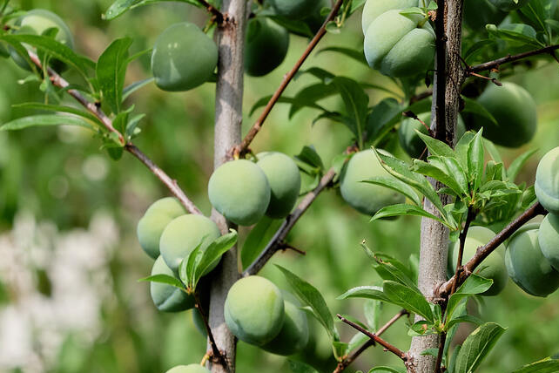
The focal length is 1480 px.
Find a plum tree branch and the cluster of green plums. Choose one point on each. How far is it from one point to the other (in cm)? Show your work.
Plum tree branch: at (117, 132), depth ≈ 81.6 cm
Cluster of green plums: at (244, 297), depth ≈ 75.0 cm
Difference in the image plane ≈ 11.3 cm
Depth difference = 81.6 − 75.0 = 6.6 cm
Straight-line distance = √(difference in the image plane² + depth difference²) = √(11.3² + 6.6²) = 13.1 cm
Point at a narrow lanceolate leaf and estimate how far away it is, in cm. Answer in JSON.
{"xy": [547, 368], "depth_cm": 70.7}
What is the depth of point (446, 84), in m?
0.722
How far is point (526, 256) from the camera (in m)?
0.717
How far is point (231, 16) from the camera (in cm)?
81.9
